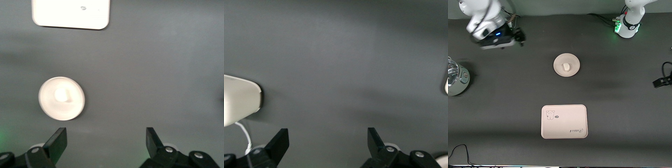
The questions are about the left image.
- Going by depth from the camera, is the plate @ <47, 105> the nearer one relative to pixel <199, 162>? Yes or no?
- no
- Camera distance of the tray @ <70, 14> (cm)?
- Maybe 53.9cm.
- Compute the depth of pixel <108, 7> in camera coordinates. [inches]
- Maybe 20.8in.
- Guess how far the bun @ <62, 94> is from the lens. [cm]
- Depth: 57.6cm.
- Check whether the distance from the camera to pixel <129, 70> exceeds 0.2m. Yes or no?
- yes
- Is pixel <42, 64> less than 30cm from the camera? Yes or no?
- no
